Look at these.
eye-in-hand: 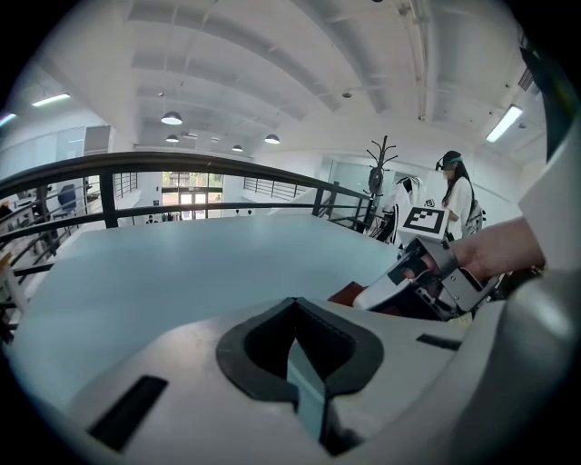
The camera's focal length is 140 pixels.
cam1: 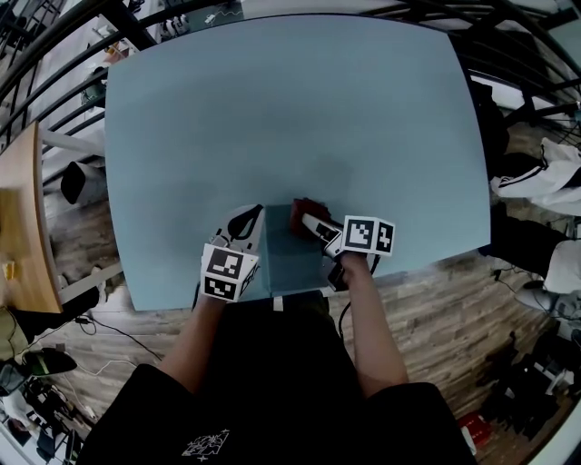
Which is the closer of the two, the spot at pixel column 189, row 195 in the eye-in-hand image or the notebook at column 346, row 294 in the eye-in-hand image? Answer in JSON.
{"value": "notebook at column 346, row 294 in the eye-in-hand image"}
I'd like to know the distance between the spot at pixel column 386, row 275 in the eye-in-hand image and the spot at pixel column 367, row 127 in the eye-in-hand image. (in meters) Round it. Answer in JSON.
{"value_m": 4.7}
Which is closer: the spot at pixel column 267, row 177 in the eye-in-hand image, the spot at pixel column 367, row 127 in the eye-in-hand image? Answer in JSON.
{"value": "spot at pixel column 267, row 177 in the eye-in-hand image"}
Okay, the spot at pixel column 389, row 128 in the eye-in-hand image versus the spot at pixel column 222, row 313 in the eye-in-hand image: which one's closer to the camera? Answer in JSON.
{"value": "spot at pixel column 222, row 313 in the eye-in-hand image"}
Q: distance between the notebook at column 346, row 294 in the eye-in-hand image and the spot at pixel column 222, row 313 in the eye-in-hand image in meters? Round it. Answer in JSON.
{"value_m": 0.2}
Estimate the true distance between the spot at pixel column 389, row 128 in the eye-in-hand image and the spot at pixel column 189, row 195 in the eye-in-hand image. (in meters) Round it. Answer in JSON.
{"value_m": 8.1}
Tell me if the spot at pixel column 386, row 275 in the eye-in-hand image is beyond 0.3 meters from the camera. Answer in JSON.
{"value": false}
